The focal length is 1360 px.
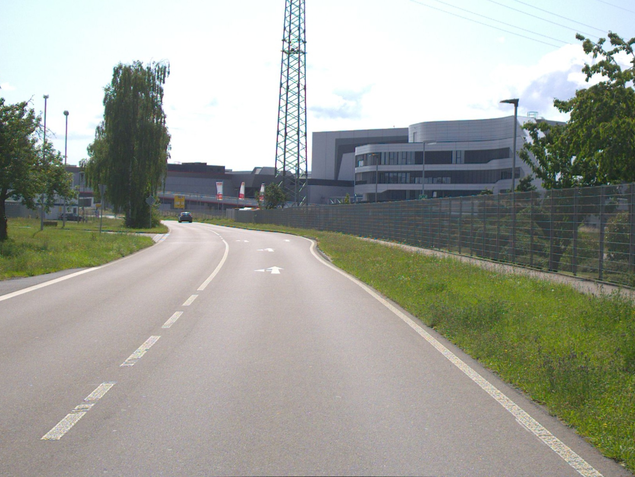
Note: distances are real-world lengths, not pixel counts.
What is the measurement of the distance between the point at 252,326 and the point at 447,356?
14.7 feet

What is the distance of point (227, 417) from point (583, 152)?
77.6 feet

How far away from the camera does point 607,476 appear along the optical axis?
8.04 m

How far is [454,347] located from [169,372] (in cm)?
381

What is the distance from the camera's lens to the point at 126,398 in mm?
11239

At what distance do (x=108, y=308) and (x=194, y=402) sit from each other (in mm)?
10756

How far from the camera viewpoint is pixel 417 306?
21.7 metres

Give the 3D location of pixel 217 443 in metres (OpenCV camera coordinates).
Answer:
(-0.67, 1.35, 9.03)

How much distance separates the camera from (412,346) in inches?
620

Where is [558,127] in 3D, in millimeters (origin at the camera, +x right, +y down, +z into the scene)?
(6676, -3060, 37649)

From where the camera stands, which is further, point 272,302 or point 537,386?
point 272,302

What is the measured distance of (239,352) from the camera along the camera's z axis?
49.2 ft

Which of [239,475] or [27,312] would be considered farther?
[27,312]

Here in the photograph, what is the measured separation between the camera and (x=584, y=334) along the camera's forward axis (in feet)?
52.1

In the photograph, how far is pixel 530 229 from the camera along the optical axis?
39320 mm

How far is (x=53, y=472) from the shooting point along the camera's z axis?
807 cm

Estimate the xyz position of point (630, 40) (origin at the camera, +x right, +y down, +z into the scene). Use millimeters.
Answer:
(8556, -5370, 37235)

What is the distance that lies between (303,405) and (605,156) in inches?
968

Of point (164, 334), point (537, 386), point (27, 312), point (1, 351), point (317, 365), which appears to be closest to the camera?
point (537, 386)

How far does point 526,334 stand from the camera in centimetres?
1599

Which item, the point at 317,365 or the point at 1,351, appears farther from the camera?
the point at 1,351

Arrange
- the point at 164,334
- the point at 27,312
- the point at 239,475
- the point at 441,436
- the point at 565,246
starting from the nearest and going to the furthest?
the point at 239,475 < the point at 441,436 < the point at 164,334 < the point at 27,312 < the point at 565,246

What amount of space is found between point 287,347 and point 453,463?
715 centimetres
